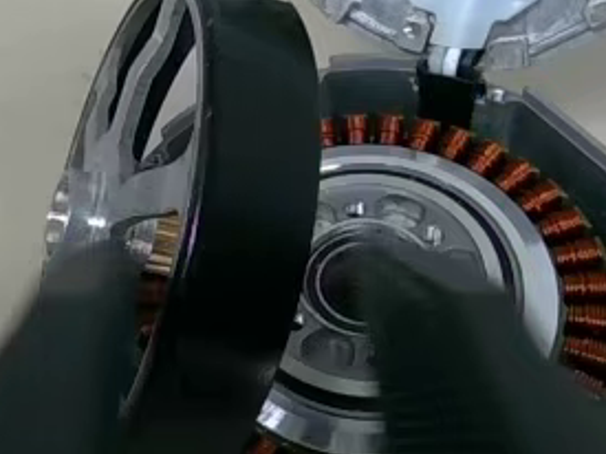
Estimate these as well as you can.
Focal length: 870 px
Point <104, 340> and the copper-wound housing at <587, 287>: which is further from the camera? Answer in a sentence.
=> Between point <104, 340> and the copper-wound housing at <587, 287>, the greater distance from the camera belongs to the copper-wound housing at <587, 287>.
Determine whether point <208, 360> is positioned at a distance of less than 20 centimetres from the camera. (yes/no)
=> yes
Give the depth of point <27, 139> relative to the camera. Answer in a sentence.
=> Relative to the camera, point <27, 139> sits at a depth of 19.9 centimetres.
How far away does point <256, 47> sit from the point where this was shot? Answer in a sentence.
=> The depth of point <256, 47> is 9.6 centimetres.
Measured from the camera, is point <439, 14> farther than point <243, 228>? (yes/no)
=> yes
